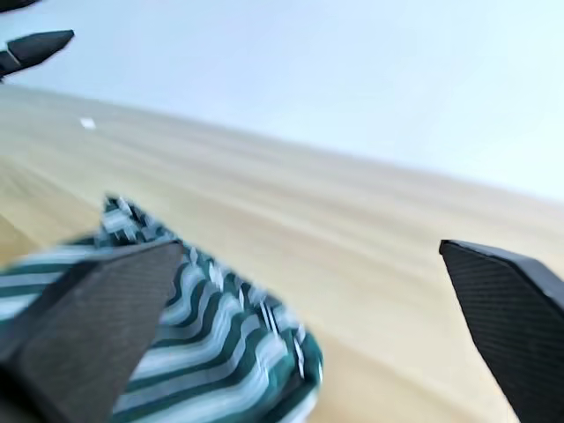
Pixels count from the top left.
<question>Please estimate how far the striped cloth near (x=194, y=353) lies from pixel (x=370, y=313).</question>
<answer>~5.4in</answer>
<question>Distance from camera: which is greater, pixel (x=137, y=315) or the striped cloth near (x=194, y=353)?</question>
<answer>The striped cloth near (x=194, y=353)</answer>
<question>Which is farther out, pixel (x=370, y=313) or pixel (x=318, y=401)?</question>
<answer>Pixel (x=370, y=313)</answer>
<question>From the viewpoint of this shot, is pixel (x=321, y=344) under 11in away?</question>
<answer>Yes</answer>
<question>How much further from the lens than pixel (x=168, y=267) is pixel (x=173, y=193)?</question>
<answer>~12.5in</answer>
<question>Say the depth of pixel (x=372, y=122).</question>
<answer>~23.8in</answer>
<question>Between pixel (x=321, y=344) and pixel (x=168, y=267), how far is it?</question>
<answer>~5.7in</answer>
